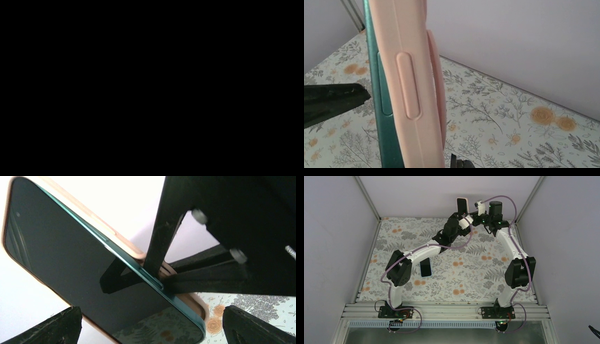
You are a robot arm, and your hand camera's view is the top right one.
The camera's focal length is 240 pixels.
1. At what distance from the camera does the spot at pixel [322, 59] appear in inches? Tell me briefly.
Approximately 29.8 inches.
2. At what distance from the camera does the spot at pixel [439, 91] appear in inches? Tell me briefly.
Approximately 2.8 inches.
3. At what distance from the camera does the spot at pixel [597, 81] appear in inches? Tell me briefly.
Approximately 14.3 inches.
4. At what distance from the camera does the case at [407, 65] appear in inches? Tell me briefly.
Approximately 2.2 inches.
